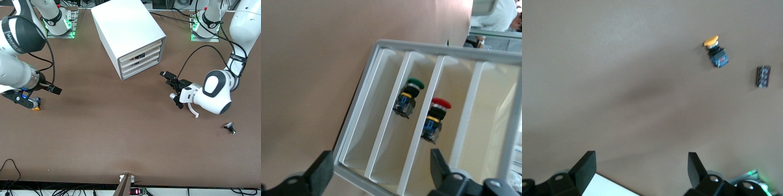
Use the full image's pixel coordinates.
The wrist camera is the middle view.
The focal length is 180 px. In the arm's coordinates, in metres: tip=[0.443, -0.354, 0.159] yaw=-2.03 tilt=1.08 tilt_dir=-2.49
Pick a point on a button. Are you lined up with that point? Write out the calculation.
Button: at (438, 114)
Going straight down, the gripper lands at: (279, 105)
Offset right in the image: about 0.159 m
Offset up in the image: about -0.058 m
Image right, in the arm's axes = (cos(yaw), sin(yaw)) = (cos(-2.03), sin(-2.03)) = (-0.443, -0.896)
Image up, in the arm's axes = (-sin(yaw), cos(yaw)) = (0.896, -0.443)
Move = offset right * image right + offset up * image up = 0.159 * (-0.443, -0.896) + (-0.058) * (0.896, -0.443) = (-0.122, -0.117) m
Target = tip + move = (0.443, -0.354) + (-0.122, -0.117) = (0.321, -0.471) m
Length of the move = sqrt((-0.122)^2 + (-0.117)^2) = 0.169 m
Lined up (within 0.02 m)? 0.169 >= 0.02, so no
